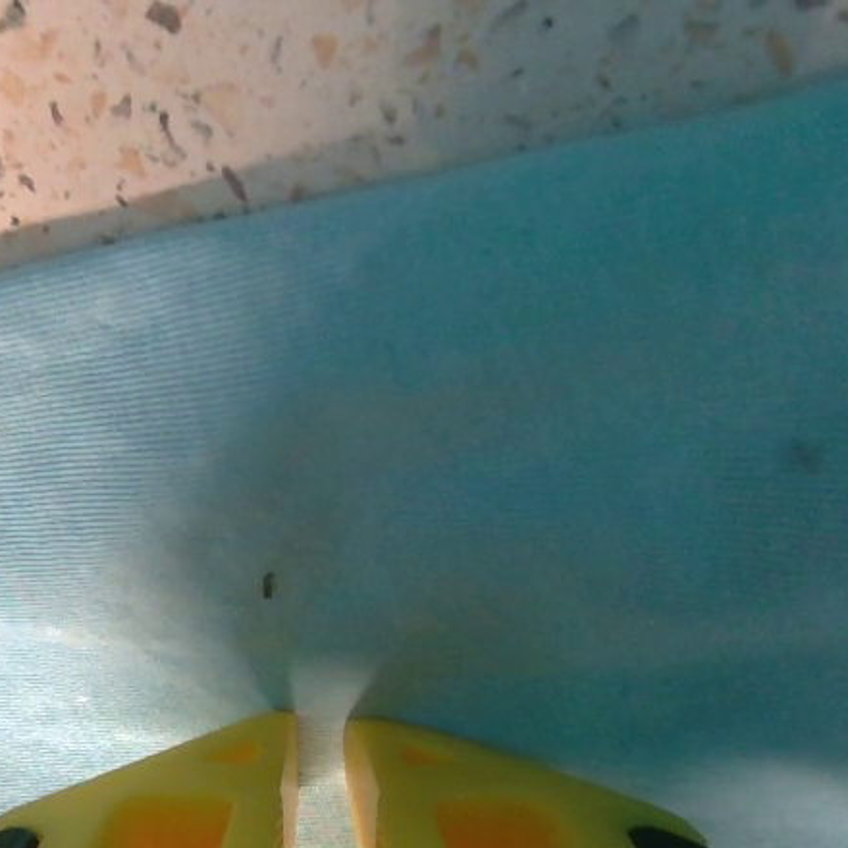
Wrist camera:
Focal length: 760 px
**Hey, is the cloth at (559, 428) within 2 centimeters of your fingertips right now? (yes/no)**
no

